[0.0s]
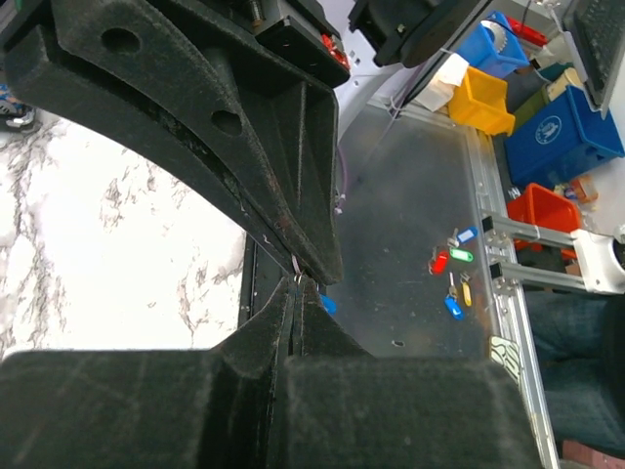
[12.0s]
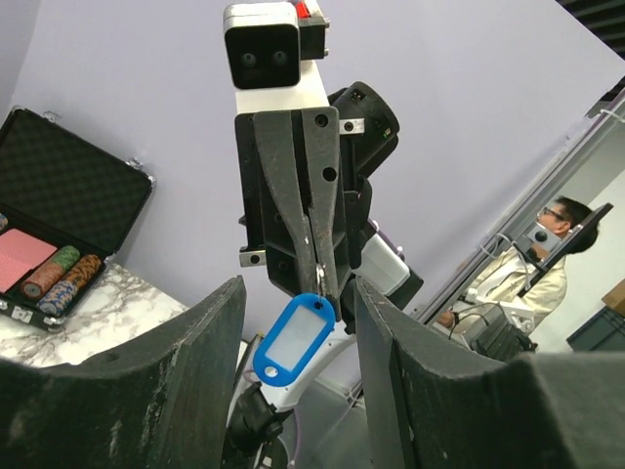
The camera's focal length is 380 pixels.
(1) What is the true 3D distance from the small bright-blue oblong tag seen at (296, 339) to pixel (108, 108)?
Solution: 0.855 m
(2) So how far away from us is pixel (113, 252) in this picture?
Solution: 0.858 m
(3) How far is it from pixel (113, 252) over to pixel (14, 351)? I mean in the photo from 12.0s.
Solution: 0.289 m
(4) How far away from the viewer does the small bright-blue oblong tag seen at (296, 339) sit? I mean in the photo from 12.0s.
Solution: 0.163 m
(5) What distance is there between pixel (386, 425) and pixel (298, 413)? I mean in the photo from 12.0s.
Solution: 0.857 m
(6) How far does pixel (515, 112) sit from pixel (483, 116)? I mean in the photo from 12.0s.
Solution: 0.059 m
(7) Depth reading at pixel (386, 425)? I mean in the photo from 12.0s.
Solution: 0.082 m
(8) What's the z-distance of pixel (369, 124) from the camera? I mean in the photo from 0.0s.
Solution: 0.835 m
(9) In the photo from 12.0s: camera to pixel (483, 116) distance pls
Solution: 0.749 m
